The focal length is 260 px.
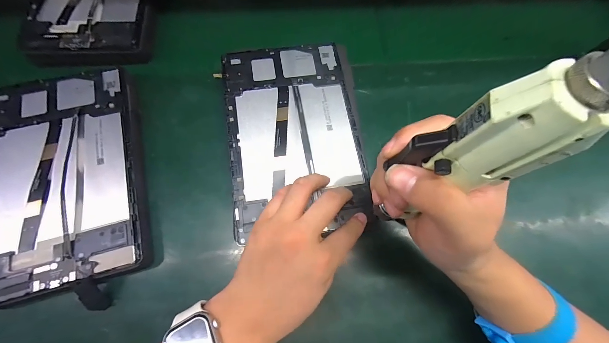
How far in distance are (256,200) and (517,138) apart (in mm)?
223

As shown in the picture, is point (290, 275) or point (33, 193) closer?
point (290, 275)

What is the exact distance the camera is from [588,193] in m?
0.32

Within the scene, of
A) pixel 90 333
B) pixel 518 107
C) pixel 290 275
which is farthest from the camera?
pixel 90 333

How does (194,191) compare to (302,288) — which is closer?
(302,288)

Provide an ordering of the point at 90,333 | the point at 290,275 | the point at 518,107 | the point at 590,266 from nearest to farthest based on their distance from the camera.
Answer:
the point at 518,107
the point at 290,275
the point at 90,333
the point at 590,266

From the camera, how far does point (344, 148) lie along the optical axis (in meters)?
0.30

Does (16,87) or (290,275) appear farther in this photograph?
(16,87)

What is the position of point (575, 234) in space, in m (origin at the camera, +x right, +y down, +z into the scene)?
(0.318, 0.074, 0.303)

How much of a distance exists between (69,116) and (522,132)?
1.334 ft

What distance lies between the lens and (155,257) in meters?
0.28

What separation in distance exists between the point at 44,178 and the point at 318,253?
297mm

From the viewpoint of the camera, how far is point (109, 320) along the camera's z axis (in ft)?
0.83

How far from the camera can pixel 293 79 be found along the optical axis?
1.060ft

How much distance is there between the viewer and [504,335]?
0.677 ft

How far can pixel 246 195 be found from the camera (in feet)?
0.90

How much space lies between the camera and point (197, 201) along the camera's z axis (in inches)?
12.04

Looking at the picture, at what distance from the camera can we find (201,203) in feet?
1.00

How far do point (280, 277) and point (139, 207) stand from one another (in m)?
0.18

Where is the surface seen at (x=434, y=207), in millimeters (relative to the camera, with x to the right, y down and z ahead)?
(72, 20, 142)

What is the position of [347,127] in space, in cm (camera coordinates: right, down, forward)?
(5.2, -5.3, 30.9)

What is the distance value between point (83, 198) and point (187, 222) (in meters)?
0.11

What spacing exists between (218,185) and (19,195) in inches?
7.83
